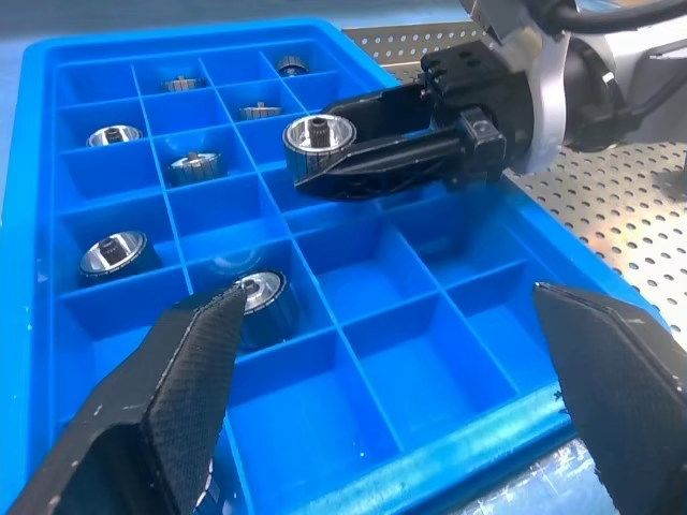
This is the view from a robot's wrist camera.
What depth would a depth sensor at the camera report for the point at [594, 160]? -> 0.376 m
From where the camera is, is the point at [62, 244] the more distant one compared to the point at [29, 450]? (yes/no) -> yes
How far away does the point at [113, 251] sit from the point where this was shot? -> 0.215 m
Estimate the distance from the camera to the point at [165, 284]. -> 0.202 m
Estimate depth: the point at [571, 102]. -> 0.194 m
The point at [169, 88] — depth? -> 0.332 m
